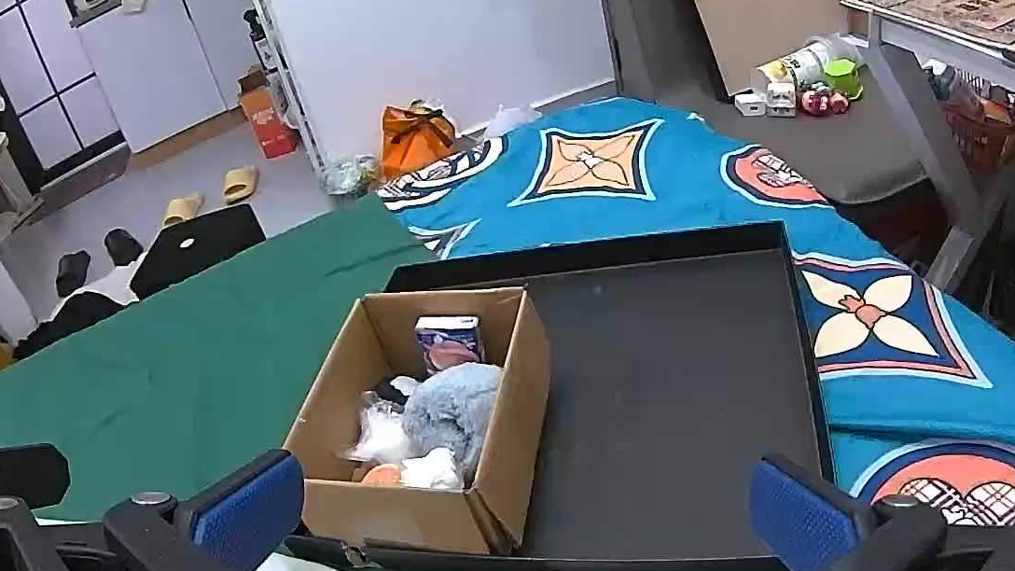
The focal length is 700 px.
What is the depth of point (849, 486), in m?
0.45
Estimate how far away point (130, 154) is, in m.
2.95
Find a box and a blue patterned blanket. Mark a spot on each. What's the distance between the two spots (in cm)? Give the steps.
Box: at (481, 518), depth ≈ 42.2 cm
Blue patterned blanket: at (942, 412), depth ≈ 46.3 cm
Offset in the image plane ≈ 35.4 cm
Depth offset = 46.3 - 42.2 = 4.1 cm
Total distance = √(offset in the image plane² + depth offset²) = √(35.4² + 4.1²) = 35.6 cm
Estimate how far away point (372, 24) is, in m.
1.74
